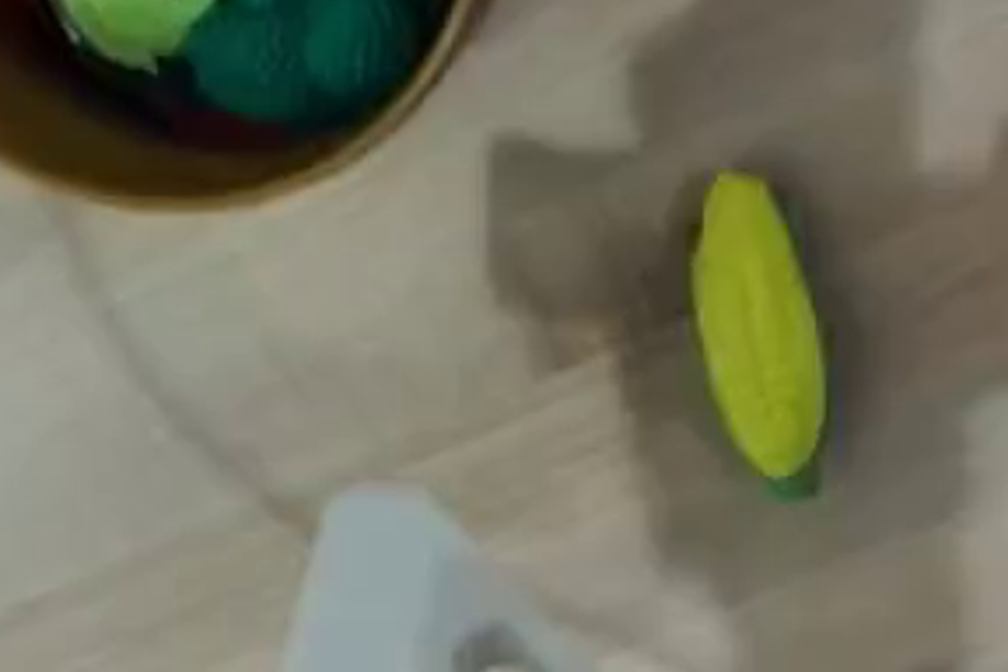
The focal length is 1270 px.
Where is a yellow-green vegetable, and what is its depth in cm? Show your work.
Location: (750, 302)
Opposite edges: (701, 349), (817, 322)
Span in the image = sqrt((817 - 701)^2 + (349 - 322)^2) = 119 px
Real span: about 3.3 cm
Depth = focal length * real span / span in the image = 1270 * 3.3 / 119 = 35.2 cm
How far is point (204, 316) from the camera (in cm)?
37.3
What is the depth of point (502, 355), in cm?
37.7
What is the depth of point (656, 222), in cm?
37.3
